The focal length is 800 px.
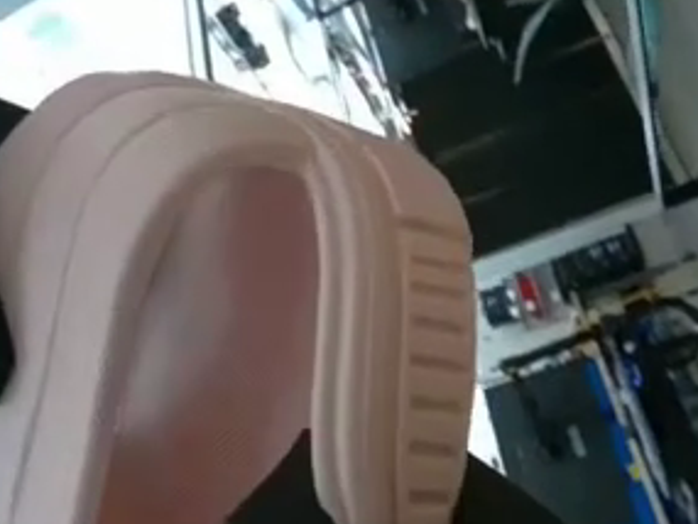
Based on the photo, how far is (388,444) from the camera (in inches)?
3.14

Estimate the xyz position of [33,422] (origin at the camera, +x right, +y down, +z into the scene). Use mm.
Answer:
(-48, 24, 117)

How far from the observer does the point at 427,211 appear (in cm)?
9.4

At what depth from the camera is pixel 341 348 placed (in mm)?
82

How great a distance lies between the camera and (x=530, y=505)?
0.080m

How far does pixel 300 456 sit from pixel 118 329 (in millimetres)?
33

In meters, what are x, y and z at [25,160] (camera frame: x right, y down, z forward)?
(-0.053, -0.016, 0.127)

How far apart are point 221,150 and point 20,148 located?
46mm

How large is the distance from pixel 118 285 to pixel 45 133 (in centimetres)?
3.5

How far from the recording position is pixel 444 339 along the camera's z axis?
0.288 feet

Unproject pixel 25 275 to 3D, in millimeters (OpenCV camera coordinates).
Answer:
(-51, 2, 122)

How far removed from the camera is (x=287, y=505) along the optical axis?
0.078 metres

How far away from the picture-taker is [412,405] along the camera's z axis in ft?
0.272

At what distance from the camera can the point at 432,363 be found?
0.086m

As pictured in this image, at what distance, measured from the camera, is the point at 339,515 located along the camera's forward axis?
0.250 ft
